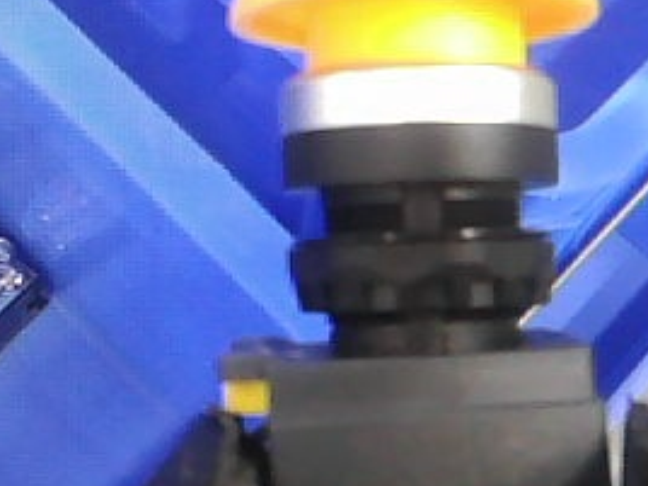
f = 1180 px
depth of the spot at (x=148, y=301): 0.317 metres
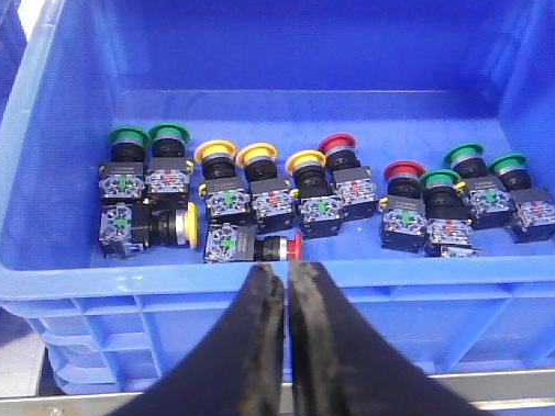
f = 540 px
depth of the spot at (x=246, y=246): 0.426 metres
